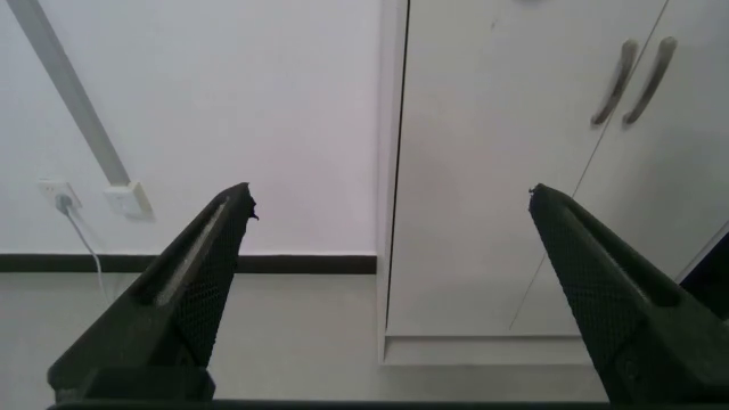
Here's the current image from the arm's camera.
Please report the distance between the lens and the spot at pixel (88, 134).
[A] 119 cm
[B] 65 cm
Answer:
B
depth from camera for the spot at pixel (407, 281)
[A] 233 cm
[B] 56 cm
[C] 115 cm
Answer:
B
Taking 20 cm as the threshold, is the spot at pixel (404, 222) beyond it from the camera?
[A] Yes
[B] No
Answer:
A
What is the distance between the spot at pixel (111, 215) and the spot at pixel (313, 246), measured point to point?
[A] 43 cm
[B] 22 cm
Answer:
A
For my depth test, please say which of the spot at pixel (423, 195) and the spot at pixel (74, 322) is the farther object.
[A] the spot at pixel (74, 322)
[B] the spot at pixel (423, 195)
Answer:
A
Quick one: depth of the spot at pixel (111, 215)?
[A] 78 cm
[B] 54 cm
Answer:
A
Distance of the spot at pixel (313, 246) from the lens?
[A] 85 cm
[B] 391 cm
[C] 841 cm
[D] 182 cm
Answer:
A
